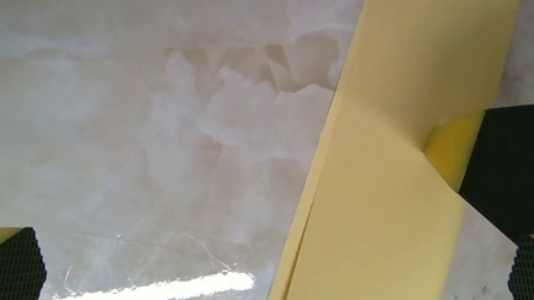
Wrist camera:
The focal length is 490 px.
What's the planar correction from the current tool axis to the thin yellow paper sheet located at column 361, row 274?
Right 1.7 inches, down 4.9 inches.
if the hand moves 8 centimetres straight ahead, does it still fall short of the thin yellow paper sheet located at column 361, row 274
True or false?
True.
